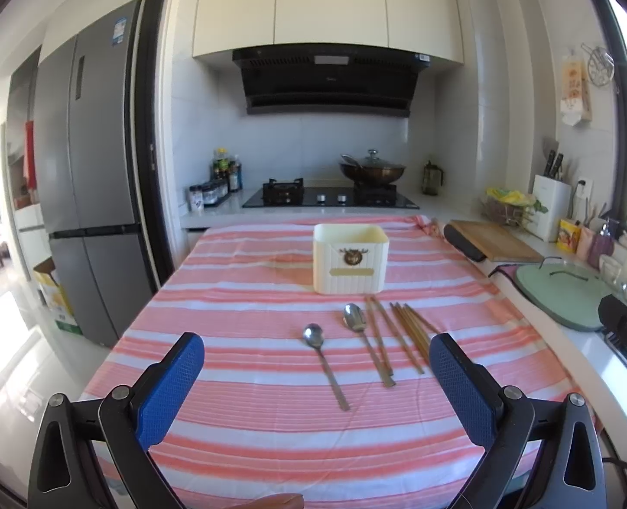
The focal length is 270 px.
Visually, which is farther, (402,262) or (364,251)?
(402,262)

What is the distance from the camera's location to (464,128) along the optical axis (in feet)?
3.318

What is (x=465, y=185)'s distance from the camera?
1072 mm

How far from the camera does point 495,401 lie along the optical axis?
59 mm

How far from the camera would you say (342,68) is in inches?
41.78

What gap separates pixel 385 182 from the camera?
1140mm

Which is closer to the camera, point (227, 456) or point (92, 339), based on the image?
point (227, 456)

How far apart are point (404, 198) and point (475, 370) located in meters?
1.225

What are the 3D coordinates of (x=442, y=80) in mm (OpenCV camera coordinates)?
(706, -963, 1116)

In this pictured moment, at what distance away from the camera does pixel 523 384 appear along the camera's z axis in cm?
29.9

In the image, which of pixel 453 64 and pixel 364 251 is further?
pixel 453 64

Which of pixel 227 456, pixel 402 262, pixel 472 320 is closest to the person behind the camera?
pixel 227 456

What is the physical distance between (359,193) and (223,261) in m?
0.716

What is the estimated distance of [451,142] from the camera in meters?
1.151

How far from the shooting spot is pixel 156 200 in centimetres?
87.3

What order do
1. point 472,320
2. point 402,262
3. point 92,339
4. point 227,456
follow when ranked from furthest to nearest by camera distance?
point 92,339 → point 402,262 → point 472,320 → point 227,456

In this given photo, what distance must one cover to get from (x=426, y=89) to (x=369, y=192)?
0.794 m

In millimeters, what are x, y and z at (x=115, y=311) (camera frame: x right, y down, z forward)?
(-1054, 298, 1115)

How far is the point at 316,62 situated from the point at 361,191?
66.7 cm

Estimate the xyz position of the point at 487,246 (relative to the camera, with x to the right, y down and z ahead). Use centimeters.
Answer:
(49.0, -2.4, 64.2)

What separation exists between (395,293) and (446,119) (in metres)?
1.129

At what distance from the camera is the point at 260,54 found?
2.938ft

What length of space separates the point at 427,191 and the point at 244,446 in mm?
1467
